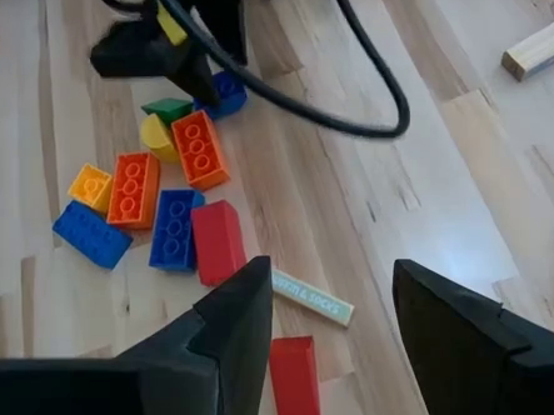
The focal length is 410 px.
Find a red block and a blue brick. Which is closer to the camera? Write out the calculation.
Red block: at (294, 376), depth ~ 27.7 cm
Blue brick: at (91, 235), depth ~ 33.9 cm
Depths: 27.7 < 33.9
Closer: red block
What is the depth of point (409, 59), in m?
0.357
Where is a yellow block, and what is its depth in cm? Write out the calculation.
Pixel: (155, 135)
Edge pixels: (143, 121), (177, 162)
Apparent span = sqrt((177 - 143)**2 + (162 - 121)**2) = 53 px
Real span ~ 4.5 cm
Distance = focal length * real span / apparent span = 410 * 4.5 / 53 = 34.8 cm
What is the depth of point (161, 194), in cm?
33.6
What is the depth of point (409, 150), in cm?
32.9
